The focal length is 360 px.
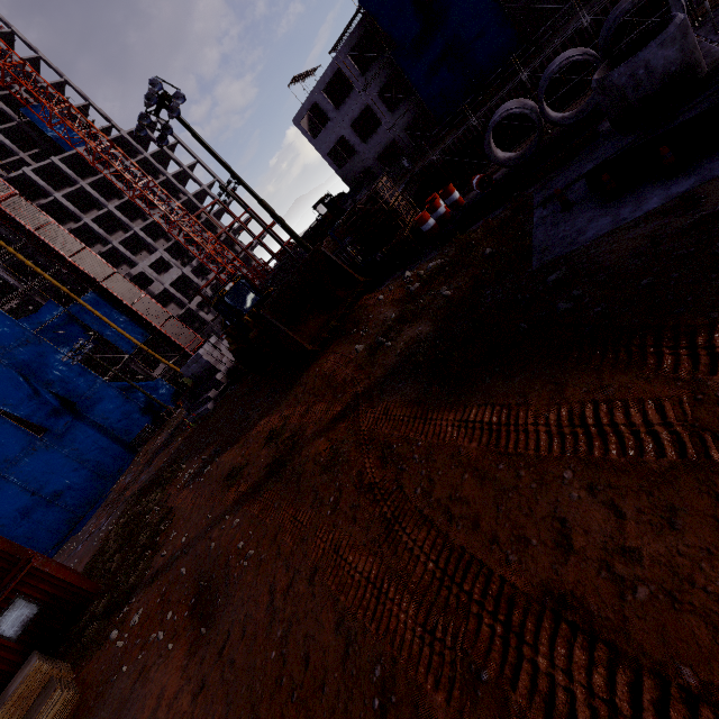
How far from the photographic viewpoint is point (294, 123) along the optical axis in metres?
38.6

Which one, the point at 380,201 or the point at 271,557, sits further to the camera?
the point at 380,201

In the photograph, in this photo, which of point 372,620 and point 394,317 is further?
point 394,317

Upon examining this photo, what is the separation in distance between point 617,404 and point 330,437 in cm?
574

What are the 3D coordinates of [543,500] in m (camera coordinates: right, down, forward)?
(1.95, 1.50, 3.81)

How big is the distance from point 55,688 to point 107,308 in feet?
147

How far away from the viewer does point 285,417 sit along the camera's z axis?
1162 centimetres

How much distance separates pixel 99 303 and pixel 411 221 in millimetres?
44198

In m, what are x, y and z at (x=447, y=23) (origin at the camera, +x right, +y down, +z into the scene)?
(6.88, -26.24, 28.03)

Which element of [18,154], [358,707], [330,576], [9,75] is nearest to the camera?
[358,707]

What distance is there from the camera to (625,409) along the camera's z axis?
383 cm

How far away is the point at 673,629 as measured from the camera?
2.54 metres

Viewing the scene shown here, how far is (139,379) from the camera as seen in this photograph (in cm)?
4869

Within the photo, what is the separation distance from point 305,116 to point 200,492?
42.1 m

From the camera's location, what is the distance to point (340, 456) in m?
7.41

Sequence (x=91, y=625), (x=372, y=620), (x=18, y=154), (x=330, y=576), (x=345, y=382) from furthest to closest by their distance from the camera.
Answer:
1. (x=18, y=154)
2. (x=91, y=625)
3. (x=345, y=382)
4. (x=330, y=576)
5. (x=372, y=620)

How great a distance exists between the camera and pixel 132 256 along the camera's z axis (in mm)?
49312

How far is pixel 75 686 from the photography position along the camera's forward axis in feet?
28.3

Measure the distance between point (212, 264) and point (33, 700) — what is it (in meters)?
61.3

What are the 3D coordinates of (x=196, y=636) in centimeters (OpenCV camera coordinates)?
(-323, 547, 710)

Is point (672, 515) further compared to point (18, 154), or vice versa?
point (18, 154)

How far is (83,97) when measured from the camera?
5675 centimetres

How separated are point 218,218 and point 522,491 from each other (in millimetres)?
75109
